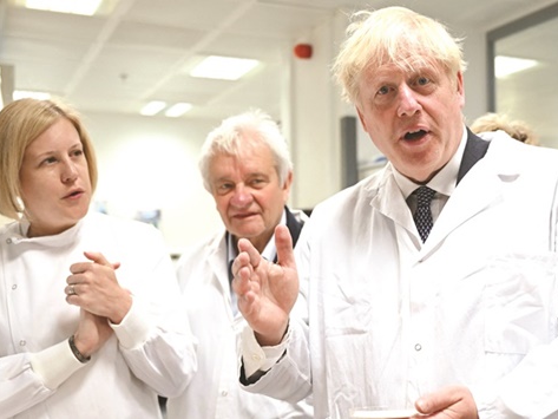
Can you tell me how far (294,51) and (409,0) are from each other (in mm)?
1131

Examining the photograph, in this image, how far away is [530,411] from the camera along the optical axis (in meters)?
1.07

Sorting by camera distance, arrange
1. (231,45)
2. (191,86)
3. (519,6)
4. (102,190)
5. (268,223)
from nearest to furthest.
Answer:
(268,223) < (519,6) < (231,45) < (191,86) < (102,190)

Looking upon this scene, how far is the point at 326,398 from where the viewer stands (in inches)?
53.5

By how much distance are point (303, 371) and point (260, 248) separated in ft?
1.87

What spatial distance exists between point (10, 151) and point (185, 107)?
21.9 ft

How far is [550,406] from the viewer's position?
1.07m

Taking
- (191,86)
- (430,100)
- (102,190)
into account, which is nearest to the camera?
(430,100)

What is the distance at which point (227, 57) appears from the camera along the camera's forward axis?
18.7 feet

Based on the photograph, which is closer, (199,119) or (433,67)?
(433,67)

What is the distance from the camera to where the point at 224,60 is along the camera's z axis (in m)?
5.88

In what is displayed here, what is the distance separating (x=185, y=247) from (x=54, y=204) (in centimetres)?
728

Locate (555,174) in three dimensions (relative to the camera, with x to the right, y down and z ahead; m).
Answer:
(0.51, -0.07, 1.23)

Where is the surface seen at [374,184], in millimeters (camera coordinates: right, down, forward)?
(207, -54, 1447)

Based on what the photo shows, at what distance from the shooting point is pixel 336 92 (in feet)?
16.0

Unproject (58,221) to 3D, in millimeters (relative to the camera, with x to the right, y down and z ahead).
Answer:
(-495, 26, 1508)

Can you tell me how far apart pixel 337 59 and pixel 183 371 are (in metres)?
0.75

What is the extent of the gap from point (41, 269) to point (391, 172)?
80cm

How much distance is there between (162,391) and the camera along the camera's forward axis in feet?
4.94

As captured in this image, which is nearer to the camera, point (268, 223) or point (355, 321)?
point (355, 321)

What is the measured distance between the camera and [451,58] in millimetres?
1277

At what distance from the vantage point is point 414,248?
1.30 metres
